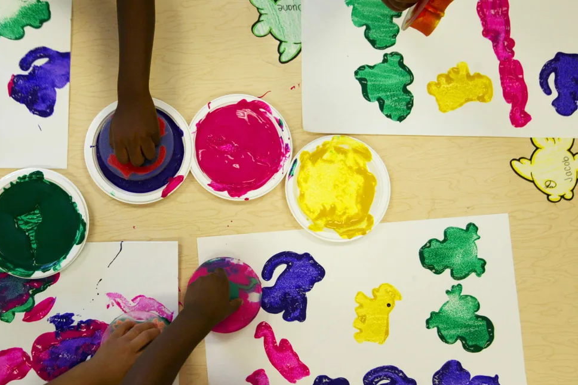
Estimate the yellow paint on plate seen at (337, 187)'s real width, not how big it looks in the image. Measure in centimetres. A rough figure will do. 11
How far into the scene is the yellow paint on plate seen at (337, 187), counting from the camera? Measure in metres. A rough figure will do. 0.74
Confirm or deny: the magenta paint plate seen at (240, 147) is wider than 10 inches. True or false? false
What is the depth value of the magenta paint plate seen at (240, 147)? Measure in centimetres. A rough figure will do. 73
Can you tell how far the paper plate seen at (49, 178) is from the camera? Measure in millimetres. 717
